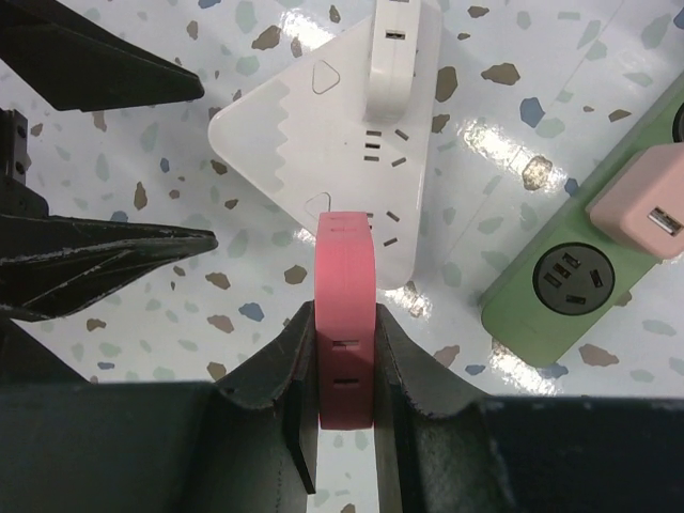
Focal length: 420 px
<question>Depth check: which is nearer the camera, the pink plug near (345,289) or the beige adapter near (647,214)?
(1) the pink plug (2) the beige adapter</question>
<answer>1</answer>
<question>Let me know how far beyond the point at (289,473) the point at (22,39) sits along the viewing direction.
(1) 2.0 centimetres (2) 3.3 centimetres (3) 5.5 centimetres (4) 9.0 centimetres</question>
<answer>4</answer>
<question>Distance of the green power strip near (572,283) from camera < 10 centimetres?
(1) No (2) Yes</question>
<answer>1</answer>
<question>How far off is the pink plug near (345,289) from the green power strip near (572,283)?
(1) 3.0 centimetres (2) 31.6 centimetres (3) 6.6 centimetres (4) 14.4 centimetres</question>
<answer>4</answer>
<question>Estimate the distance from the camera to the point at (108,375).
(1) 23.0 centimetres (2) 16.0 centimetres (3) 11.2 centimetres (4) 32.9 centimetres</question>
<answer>4</answer>
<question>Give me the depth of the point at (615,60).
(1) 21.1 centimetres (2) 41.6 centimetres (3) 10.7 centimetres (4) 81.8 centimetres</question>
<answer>1</answer>
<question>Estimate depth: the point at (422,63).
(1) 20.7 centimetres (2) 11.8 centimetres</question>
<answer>1</answer>
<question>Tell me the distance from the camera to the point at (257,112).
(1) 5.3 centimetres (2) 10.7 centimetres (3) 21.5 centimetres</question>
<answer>3</answer>
